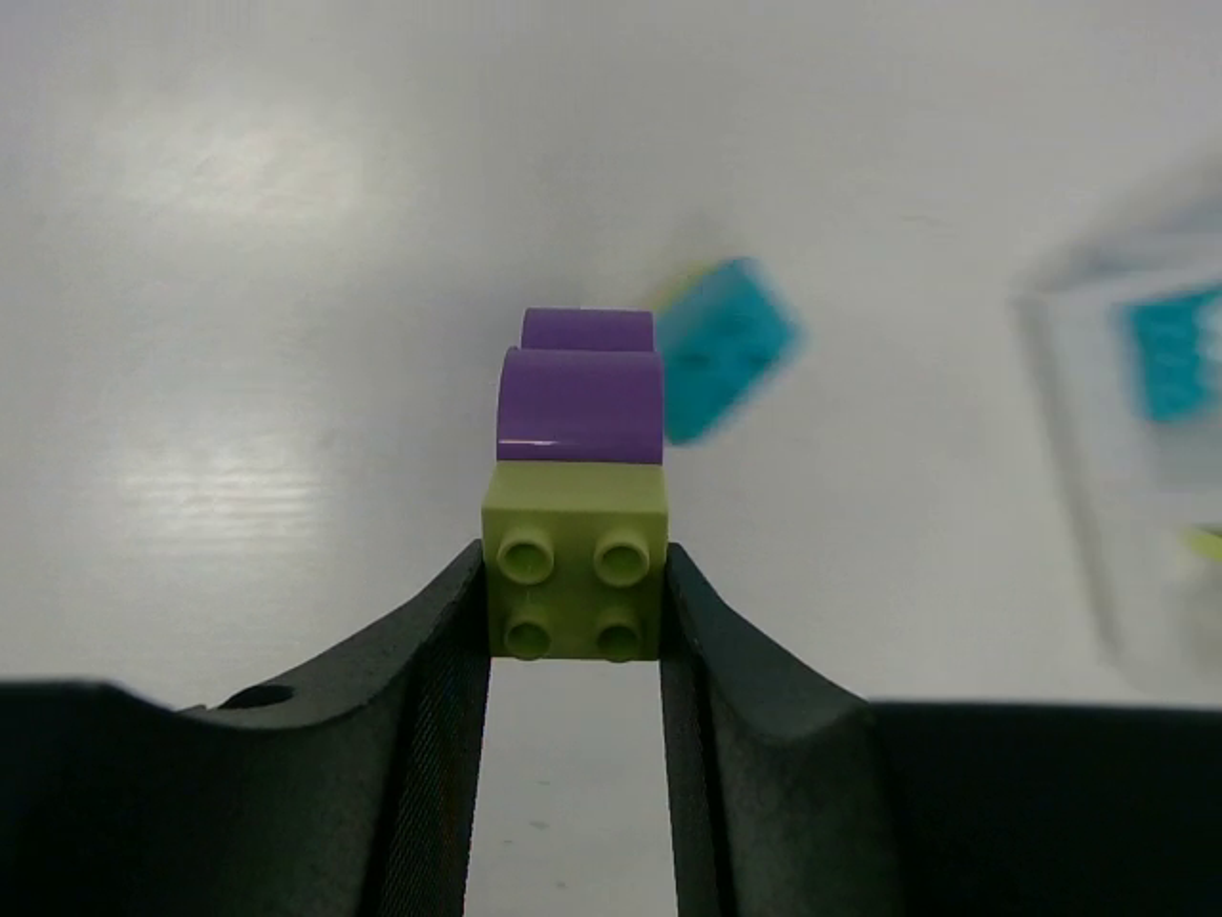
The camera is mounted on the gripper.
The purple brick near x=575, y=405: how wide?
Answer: Edge to edge, the purple brick near x=575, y=405 spans 0.030 m.
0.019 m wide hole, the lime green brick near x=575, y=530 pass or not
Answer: No
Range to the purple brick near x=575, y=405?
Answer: The z-distance from the camera to the purple brick near x=575, y=405 is 0.140 m.
